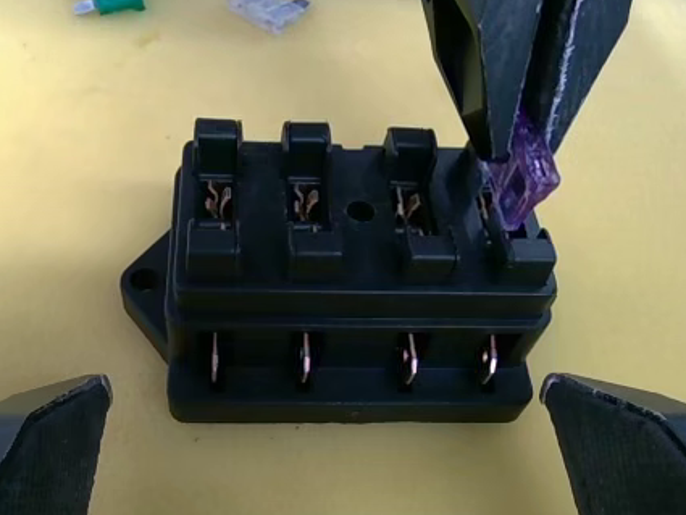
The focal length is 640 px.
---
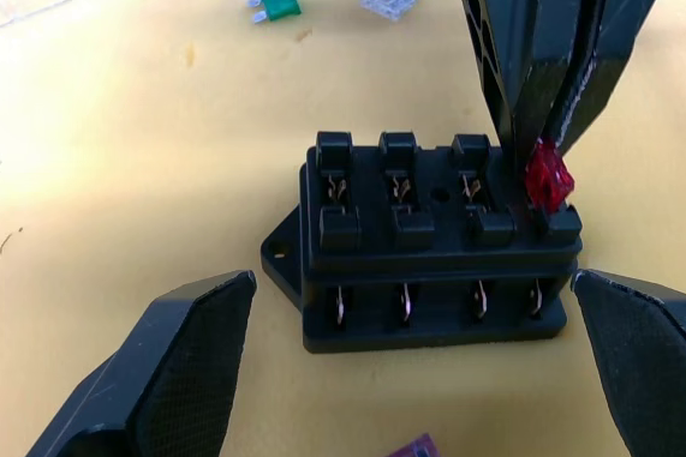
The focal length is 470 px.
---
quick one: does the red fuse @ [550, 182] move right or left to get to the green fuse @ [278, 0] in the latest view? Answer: left
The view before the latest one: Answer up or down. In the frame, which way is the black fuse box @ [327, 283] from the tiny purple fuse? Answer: down
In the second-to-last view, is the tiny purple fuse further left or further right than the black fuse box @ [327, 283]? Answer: right
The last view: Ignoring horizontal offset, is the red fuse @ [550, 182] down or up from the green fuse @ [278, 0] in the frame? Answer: down
